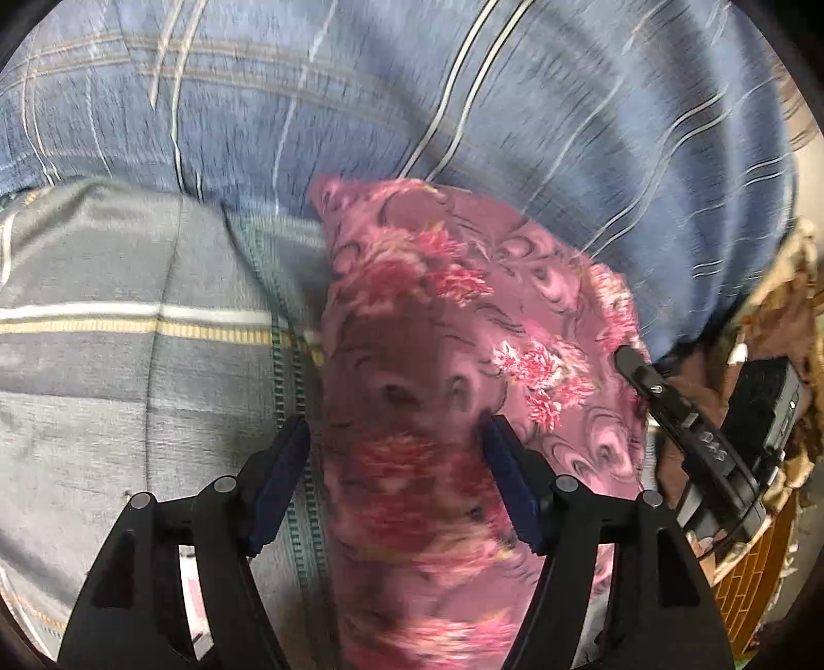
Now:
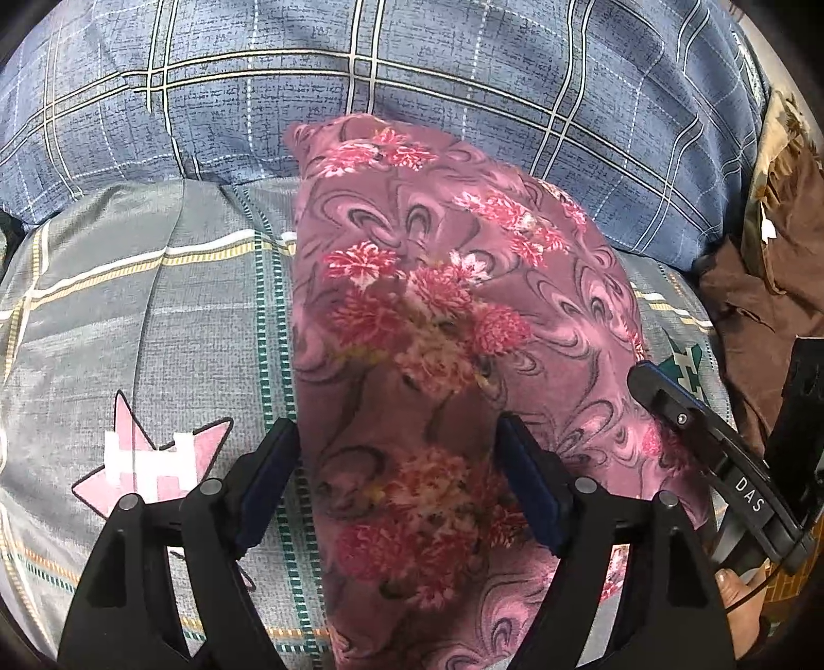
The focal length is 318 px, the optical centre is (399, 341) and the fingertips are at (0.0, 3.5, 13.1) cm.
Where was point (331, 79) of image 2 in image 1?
[397, 136]
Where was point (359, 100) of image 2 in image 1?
[419, 169]
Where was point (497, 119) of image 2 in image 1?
[549, 225]
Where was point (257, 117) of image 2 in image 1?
[290, 152]
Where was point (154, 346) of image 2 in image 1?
[161, 449]
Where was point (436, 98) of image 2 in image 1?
[499, 196]
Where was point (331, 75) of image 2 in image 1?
[400, 132]
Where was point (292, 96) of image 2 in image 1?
[342, 140]
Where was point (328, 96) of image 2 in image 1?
[385, 154]
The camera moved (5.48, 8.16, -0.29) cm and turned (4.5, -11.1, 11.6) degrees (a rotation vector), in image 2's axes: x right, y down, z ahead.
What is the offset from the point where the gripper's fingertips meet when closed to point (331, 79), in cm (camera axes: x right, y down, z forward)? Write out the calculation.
In image 1: (397, 136)
Lens distortion: too large to triangulate
Depth ≈ 16.5 cm
Right of the camera ≈ -4.8 cm
Down from the camera ≈ -18.6 cm
From the fingertips = (right, down, depth) - fingertips = (-4.8, -18.6, 16.5) - (0.0, 3.5, 13.1) = (-4.8, -22.1, 3.4) cm
Between the fingers? no
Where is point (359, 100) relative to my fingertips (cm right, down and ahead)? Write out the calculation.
In image 1: (419, 169)
Lens distortion: too large to triangulate
Depth ≈ 18.2 cm
Right of the camera ≈ -2.9 cm
Down from the camera ≈ -17.5 cm
From the fingertips = (right, down, depth) - fingertips = (-2.9, -17.5, 18.2) - (0.0, 3.5, 13.1) = (-2.9, -21.0, 5.1) cm
Between the fingers? no
